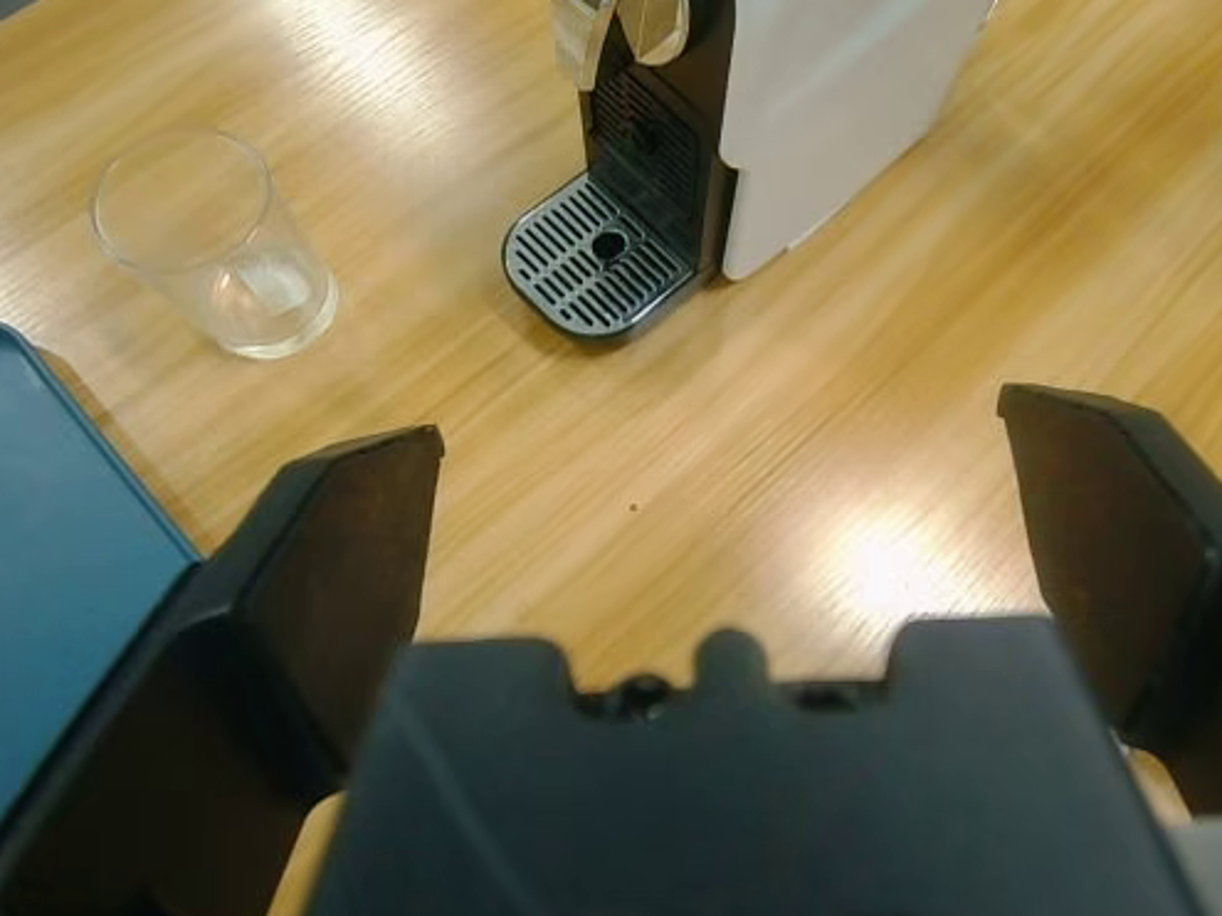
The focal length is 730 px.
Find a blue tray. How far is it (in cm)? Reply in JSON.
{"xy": [40, 551], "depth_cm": 33.3}
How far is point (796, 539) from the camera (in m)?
0.372
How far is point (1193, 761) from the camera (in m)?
0.083
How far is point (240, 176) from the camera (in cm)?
33.6
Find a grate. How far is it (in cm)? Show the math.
Position in the image: (583, 260)
Endpoints: (531, 211), (646, 315)
Span in the image = √((646 - 531)² + (315 - 211)²) = 155 px
Real span ≈ 8.3 cm
Depth = focal length × real span / span in the image = 730 × 8.3 / 155 = 39.1 cm
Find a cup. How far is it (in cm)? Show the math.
Position in the image: (188, 213)
Endpoints: (171, 303), (270, 180)
Span in the image = √((270 - 171)² + (303 - 180)²) = 158 px
Real span ≈ 7.1 cm
Depth = focal length × real span / span in the image = 730 × 7.1 / 158 = 32.8 cm
